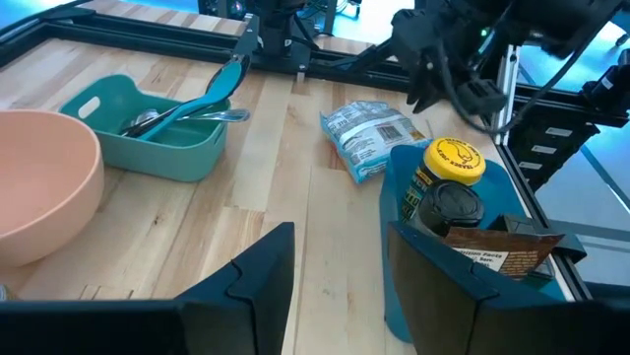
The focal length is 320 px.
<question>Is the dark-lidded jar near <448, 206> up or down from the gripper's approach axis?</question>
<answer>down</answer>
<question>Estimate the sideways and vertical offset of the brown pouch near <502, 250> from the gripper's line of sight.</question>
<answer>right by 11.4 cm, then down by 6.1 cm</answer>
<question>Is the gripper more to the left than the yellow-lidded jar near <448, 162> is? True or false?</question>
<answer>true</answer>
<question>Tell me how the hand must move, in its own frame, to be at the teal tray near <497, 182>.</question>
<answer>right by 17.8 cm, then down by 6.0 cm, then forward by 21.6 cm</answer>
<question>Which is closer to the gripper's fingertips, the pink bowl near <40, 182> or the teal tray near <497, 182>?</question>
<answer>the teal tray</answer>
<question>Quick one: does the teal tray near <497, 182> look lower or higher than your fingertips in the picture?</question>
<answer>higher</answer>
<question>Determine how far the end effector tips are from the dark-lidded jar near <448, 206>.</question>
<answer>15.2 cm</answer>
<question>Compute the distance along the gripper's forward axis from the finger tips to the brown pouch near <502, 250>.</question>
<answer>8.8 cm</answer>
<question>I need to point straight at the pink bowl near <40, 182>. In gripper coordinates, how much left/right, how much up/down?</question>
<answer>left by 27.3 cm, then down by 4.8 cm</answer>
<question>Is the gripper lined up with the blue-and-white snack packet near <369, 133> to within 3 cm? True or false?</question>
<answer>false</answer>
